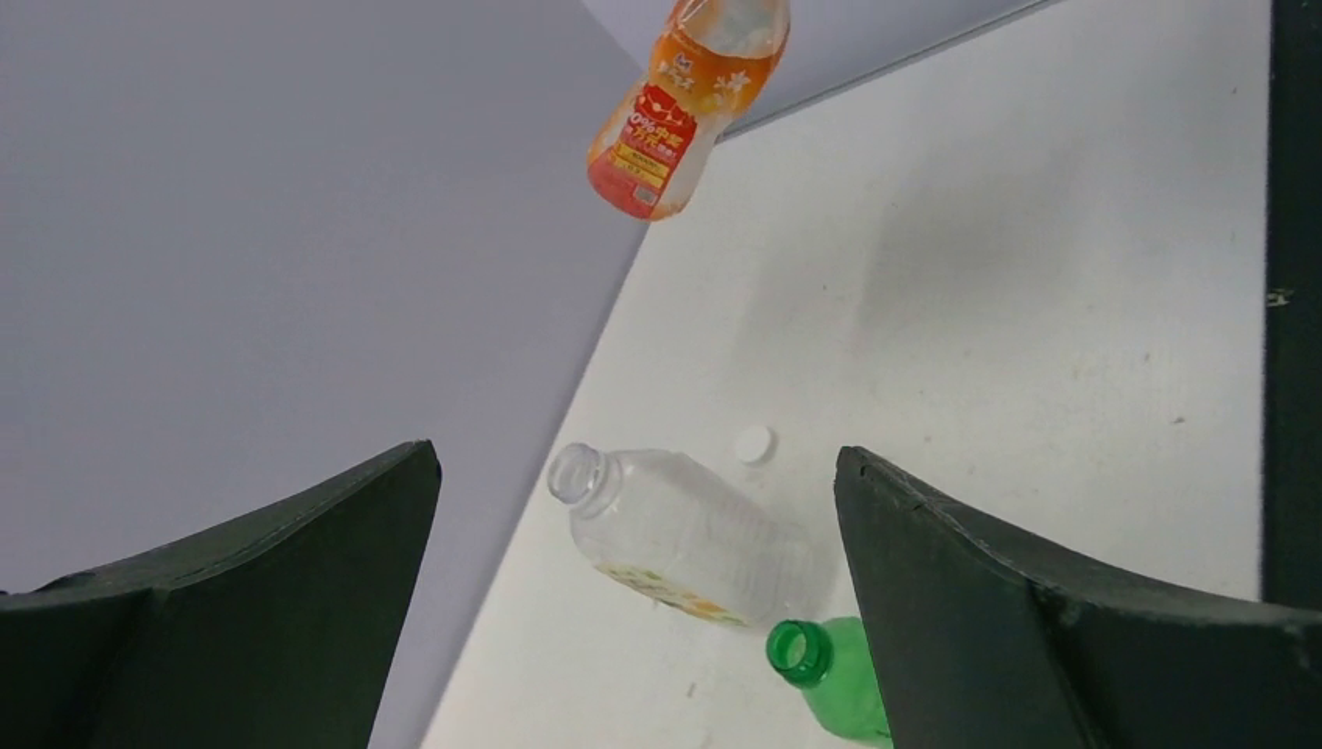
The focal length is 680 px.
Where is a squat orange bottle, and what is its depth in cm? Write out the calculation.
Position in the image: (717, 47)
Edges: (649, 72), (732, 122)
Size in pixels = √((732 - 649)² + (122 - 72)²) = 97 px
Physical size ≈ 5.1 cm
Depth = focal length × physical size / size in pixels = 680 × 5.1 / 97 = 35.8 cm
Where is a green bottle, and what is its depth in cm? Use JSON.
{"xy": [819, 656], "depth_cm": 32.3}
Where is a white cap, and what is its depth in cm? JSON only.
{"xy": [755, 443], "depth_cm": 62.4}
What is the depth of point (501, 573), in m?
0.811
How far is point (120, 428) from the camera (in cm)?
58.6
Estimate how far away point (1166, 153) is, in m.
0.498
